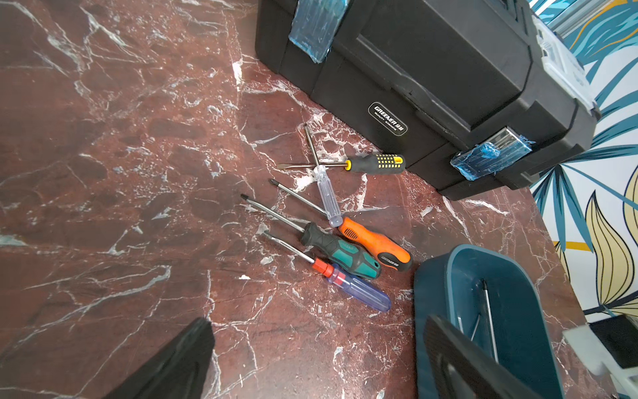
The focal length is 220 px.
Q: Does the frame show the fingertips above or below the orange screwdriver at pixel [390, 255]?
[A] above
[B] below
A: [B] below
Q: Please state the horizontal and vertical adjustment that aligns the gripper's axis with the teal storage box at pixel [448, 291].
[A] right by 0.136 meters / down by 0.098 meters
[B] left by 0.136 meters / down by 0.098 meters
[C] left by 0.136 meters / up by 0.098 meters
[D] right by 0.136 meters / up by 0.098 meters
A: [A] right by 0.136 meters / down by 0.098 meters
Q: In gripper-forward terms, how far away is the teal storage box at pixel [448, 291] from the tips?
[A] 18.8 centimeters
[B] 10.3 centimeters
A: [B] 10.3 centimeters
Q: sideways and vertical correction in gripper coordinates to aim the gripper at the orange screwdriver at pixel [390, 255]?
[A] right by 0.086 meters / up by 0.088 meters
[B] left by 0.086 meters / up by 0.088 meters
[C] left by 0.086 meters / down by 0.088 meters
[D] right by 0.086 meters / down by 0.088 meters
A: [D] right by 0.086 meters / down by 0.088 meters
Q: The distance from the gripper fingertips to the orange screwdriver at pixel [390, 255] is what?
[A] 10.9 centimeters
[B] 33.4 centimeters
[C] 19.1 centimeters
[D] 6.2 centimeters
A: [C] 19.1 centimeters
